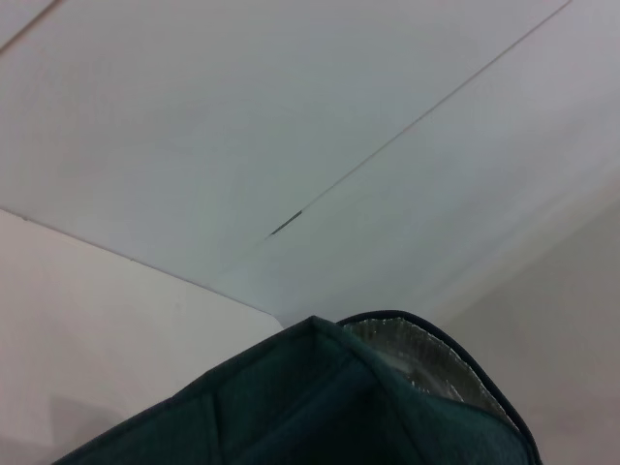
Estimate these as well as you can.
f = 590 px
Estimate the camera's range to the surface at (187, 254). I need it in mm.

613 millimeters

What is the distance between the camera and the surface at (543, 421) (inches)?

62.4 inches

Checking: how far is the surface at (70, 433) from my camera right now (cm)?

33.8 centimeters

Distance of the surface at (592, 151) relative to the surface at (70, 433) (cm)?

103.7 centimeters

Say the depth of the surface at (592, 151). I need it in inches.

43.0 inches

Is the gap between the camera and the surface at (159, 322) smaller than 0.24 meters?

No

